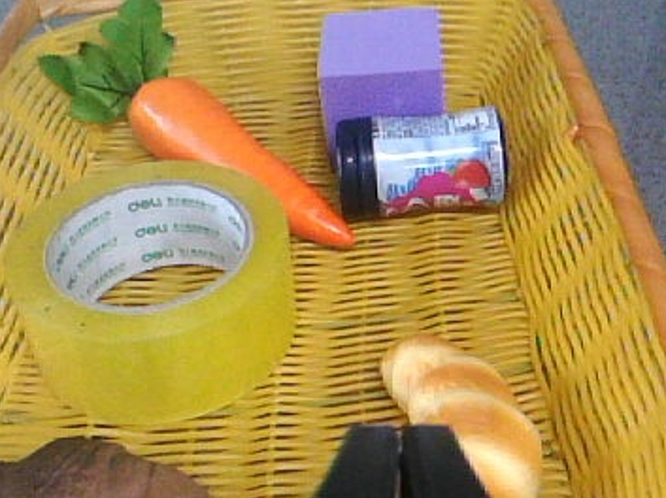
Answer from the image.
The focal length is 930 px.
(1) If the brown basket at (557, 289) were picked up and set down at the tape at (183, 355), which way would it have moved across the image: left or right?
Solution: left
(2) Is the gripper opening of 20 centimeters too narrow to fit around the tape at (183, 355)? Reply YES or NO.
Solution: NO.
